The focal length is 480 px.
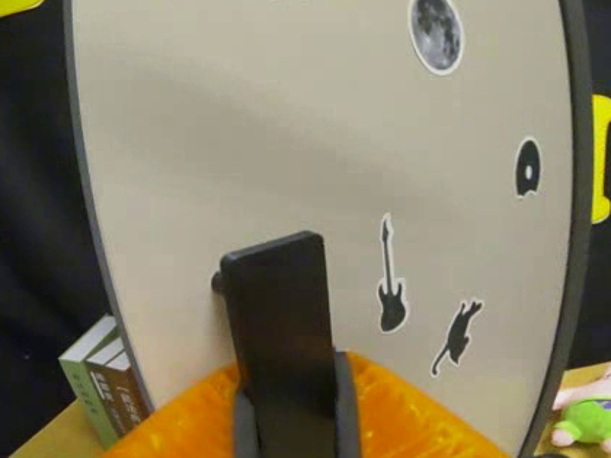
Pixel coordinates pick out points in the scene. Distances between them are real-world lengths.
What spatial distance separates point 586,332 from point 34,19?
1.507 m

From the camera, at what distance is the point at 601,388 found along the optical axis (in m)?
0.631

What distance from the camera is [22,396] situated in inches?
40.53

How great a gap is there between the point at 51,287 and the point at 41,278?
3.2cm

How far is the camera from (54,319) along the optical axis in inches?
38.88

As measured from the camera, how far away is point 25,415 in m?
1.038

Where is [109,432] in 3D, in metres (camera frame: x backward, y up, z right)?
(-0.669, -0.394, -0.310)

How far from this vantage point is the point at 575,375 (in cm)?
76.5

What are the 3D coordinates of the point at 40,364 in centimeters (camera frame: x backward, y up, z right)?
(-100.6, -40.8, -64.0)

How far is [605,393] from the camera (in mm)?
618

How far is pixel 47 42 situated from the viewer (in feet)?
2.621

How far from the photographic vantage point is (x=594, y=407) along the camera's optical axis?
0.605 metres

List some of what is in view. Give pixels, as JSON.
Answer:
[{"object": "pale cabinet door", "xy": [232, 95]}, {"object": "flat black handle", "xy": [275, 313]}]
